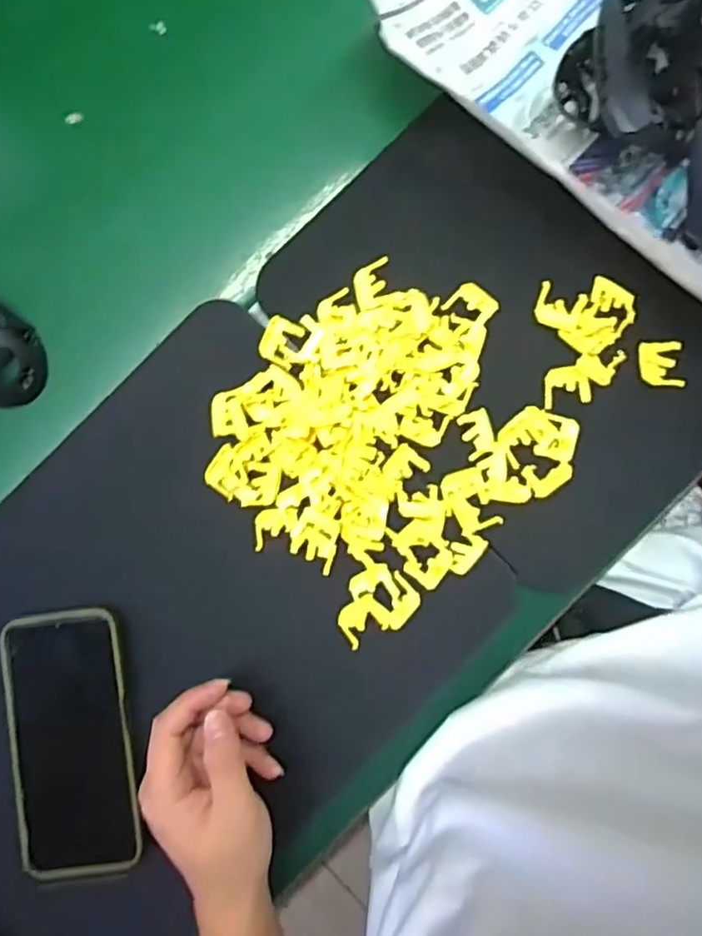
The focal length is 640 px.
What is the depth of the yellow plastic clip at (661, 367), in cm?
42.1
